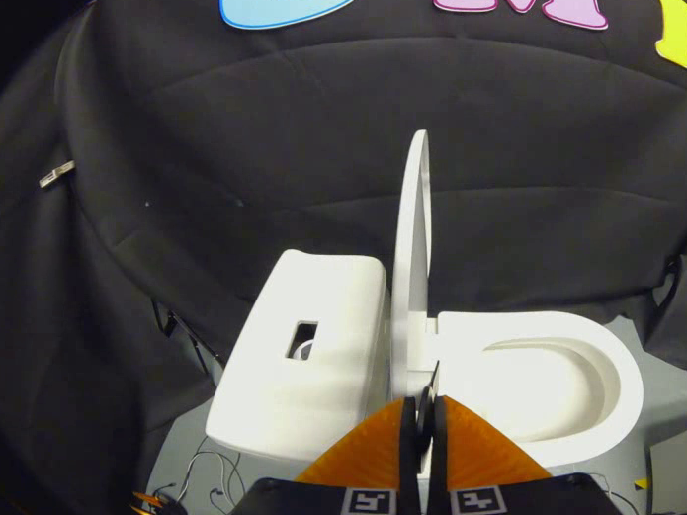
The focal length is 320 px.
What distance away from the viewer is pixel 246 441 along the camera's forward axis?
0.291m

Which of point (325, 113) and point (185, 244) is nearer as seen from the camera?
point (325, 113)

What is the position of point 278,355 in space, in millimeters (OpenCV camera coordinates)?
(-88, 139, 392)

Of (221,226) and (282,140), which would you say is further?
(221,226)

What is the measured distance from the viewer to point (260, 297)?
0.484 meters

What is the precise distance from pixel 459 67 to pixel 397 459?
2.116 ft

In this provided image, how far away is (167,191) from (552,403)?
1062mm

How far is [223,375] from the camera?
36.4cm

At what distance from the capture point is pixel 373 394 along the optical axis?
13.82 inches

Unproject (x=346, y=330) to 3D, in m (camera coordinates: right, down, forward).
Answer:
(0.001, 0.110, 0.419)

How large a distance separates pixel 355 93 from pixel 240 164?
0.294 meters

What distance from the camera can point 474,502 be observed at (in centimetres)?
5.2

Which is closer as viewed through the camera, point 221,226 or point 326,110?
point 326,110

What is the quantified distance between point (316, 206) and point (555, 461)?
0.741 m

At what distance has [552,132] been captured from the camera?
525mm

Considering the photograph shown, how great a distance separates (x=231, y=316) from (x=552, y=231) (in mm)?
978

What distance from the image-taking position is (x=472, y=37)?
426 millimetres

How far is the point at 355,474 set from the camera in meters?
0.077

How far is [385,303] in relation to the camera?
48.3cm

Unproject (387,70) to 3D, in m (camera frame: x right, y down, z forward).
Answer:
(0.056, -0.396, 0.503)

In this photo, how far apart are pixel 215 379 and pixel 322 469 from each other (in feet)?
3.987
